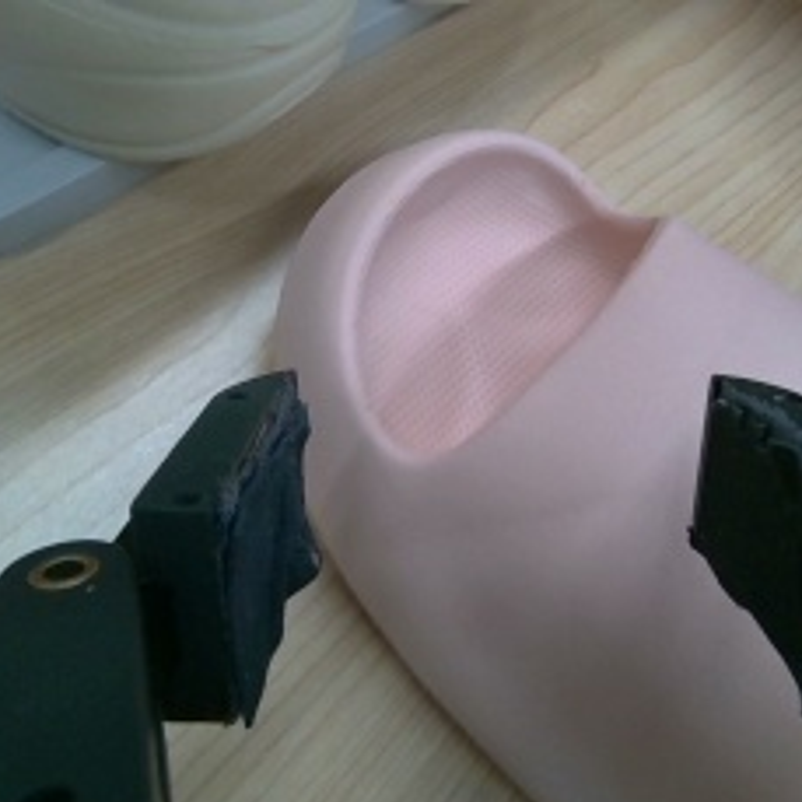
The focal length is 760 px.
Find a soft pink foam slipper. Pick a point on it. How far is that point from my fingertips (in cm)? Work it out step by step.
Where the fingertips would meet: pixel (492, 471), depth ≈ 11.4 cm
Soft pink foam slipper: pixel (513, 323), depth ≈ 17.4 cm
Ahead = object depth − fingertip depth = 17.4 − 11.4 = 6.0 cm
Right of the fingertips ≈ 1.0 cm
Down from the fingertips ≈ -3.0 cm
Straight-line distance = √(ahead² + right² + down²) = √(6.0² + 1.0² + (-3.0)²) = 6.8 cm
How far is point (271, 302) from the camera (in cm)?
18.3
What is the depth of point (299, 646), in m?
0.16
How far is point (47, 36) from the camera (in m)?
0.14
